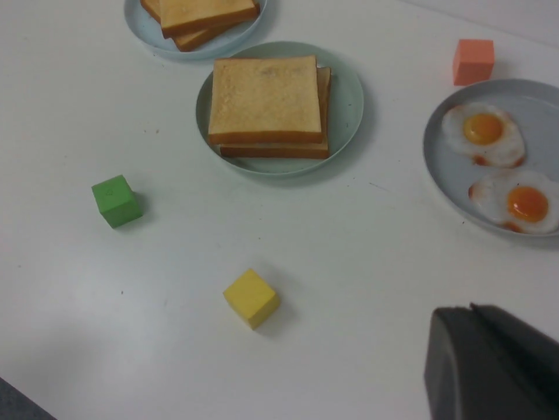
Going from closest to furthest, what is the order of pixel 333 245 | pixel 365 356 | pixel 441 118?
pixel 365 356, pixel 333 245, pixel 441 118

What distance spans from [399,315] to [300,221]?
0.13 meters

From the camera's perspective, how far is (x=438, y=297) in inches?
19.20

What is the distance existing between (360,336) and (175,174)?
25.9 centimetres

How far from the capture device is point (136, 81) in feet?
2.11

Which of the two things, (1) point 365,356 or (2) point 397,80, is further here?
(2) point 397,80

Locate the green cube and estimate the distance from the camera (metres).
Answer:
(116, 201), 0.520 metres

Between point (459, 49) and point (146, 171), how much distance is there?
0.36 m

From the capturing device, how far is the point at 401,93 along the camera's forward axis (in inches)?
23.81

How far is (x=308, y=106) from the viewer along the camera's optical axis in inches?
21.50

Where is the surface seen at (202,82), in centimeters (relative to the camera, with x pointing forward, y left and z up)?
(63.3, 9.2, 15.3)

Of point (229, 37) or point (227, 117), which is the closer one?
point (227, 117)

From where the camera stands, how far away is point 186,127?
0.60 metres

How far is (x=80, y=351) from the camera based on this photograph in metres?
0.49

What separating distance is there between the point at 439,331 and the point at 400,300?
15.80 inches

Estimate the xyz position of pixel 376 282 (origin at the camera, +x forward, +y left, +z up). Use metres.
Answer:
(0.498, -0.091, -0.068)

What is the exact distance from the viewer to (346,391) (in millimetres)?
453

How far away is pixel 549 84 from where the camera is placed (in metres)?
0.59
